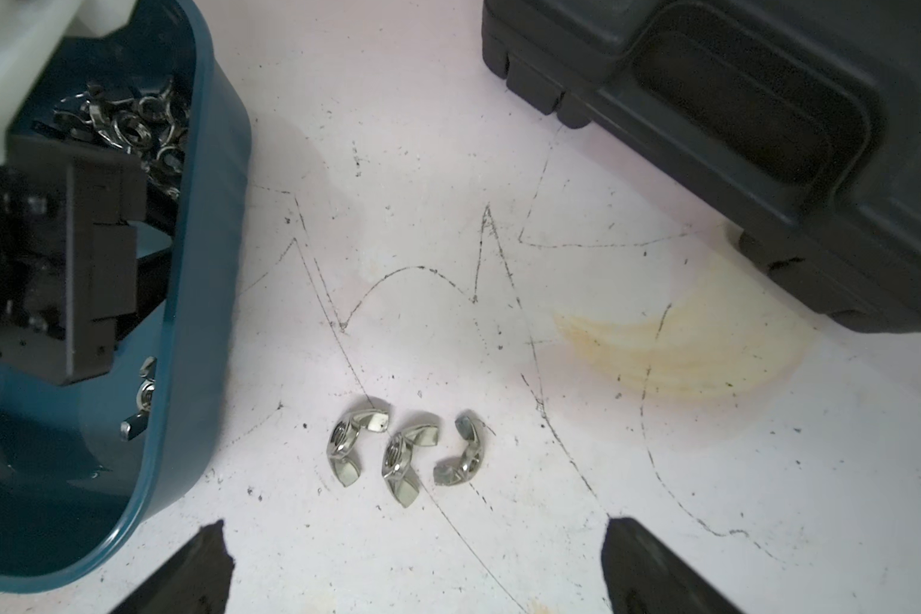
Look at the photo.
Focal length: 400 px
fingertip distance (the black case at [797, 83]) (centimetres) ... 21
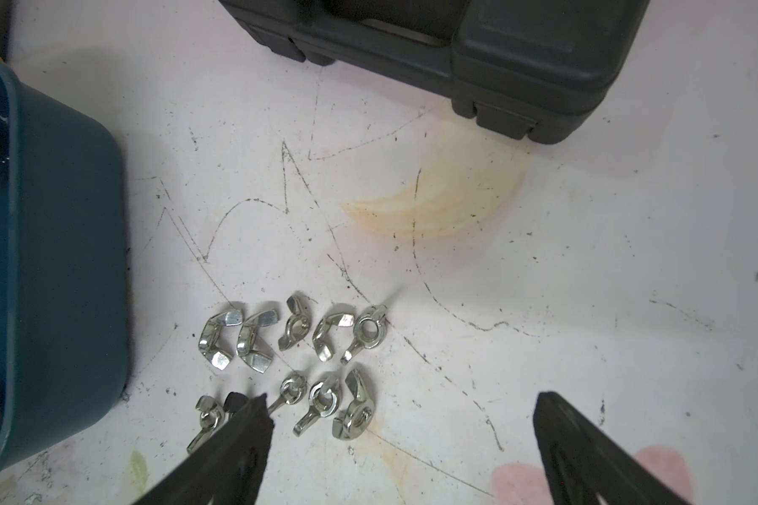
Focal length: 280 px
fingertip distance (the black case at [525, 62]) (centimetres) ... 14
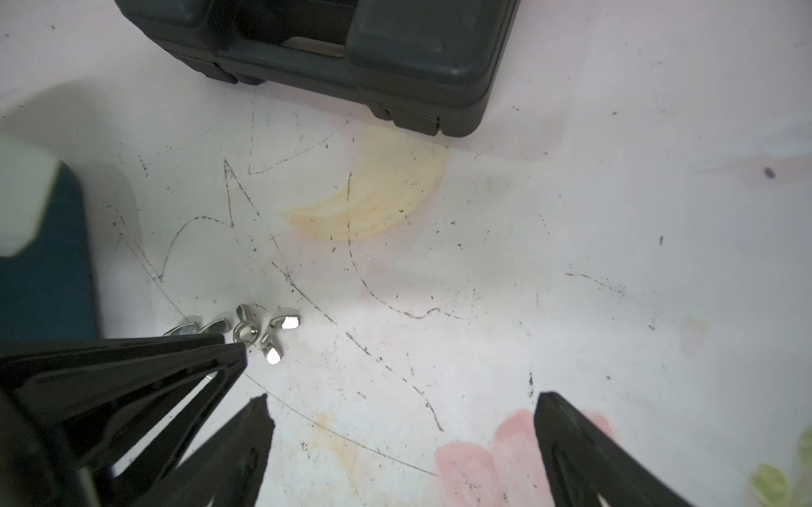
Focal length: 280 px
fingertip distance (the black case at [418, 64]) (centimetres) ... 13
